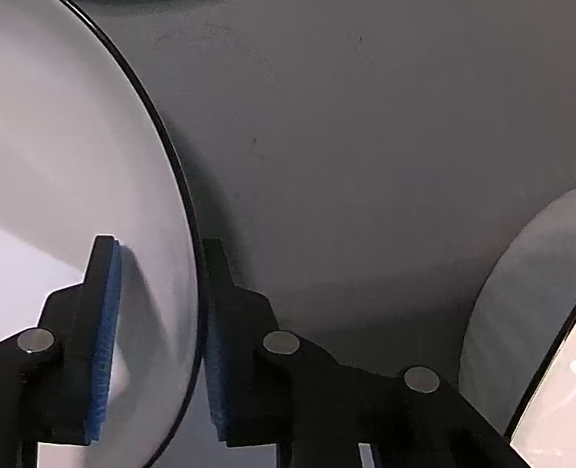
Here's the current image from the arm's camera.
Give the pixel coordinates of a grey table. <401, 101>
